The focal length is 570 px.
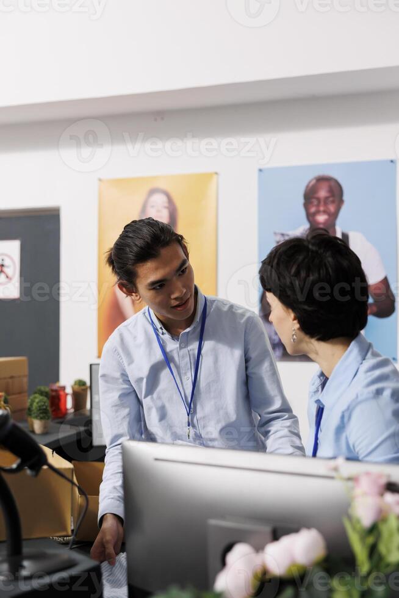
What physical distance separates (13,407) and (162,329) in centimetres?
163

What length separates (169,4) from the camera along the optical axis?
10.00ft

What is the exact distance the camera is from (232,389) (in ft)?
5.66

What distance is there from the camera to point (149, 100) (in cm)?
319

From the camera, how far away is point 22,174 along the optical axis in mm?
3623

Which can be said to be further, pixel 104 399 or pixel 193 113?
pixel 193 113

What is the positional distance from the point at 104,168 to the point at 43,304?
3.11 feet

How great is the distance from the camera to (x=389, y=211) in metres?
2.99

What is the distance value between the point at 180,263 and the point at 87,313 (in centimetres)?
192

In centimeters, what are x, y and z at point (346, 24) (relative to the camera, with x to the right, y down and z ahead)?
(72, -134, 278)

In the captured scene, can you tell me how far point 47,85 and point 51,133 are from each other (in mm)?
402

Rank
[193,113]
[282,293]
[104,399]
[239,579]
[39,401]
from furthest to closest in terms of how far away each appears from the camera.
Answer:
[193,113], [39,401], [104,399], [282,293], [239,579]

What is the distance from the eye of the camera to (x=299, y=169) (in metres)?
3.14

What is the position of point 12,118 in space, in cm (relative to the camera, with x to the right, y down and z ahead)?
(-115, -111, 350)

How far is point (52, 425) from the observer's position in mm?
2984

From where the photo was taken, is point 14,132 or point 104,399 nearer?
point 104,399

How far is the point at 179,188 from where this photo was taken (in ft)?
10.9

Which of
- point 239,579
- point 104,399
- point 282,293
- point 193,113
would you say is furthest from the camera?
point 193,113

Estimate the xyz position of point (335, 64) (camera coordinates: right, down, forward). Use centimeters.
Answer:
(66, -114, 278)

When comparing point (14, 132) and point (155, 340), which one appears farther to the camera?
point (14, 132)

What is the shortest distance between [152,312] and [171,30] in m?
1.93

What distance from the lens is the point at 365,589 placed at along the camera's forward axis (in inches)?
25.2

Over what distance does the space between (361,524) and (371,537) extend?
0.02m
